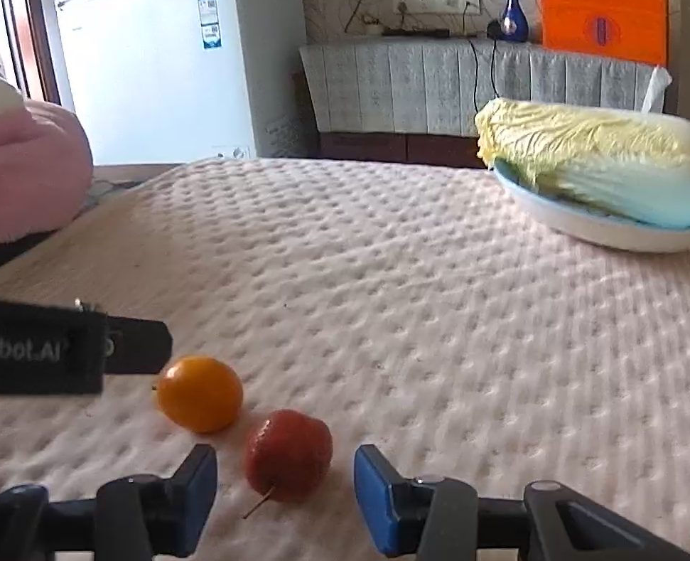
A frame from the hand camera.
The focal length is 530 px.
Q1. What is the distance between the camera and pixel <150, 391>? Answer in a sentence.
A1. The distance from the camera to pixel <150, 391> comes out to 0.225 meters.

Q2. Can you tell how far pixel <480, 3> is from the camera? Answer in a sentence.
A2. The camera sees pixel <480, 3> at a depth of 1.765 meters.

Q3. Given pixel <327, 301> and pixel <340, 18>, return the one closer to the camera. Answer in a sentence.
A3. For pixel <327, 301> versus pixel <340, 18>, closer to the camera is pixel <327, 301>.

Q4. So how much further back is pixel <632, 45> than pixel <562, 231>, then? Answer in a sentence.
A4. Relative to the camera, pixel <632, 45> is deeper than pixel <562, 231> by 0.968 meters.

